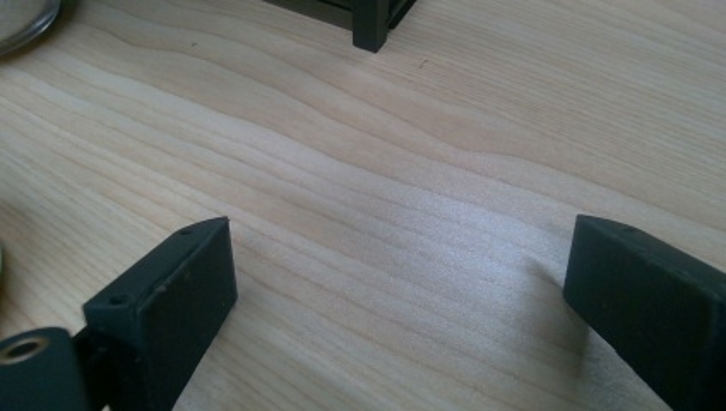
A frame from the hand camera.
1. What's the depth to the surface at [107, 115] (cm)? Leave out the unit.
11.4
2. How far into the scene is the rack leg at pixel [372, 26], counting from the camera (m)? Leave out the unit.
0.120
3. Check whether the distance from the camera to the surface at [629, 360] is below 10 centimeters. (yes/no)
Yes
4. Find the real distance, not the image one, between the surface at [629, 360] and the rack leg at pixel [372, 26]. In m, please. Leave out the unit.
0.110
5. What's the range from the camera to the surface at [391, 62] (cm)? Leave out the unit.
12.4
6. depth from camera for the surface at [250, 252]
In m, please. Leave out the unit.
0.092
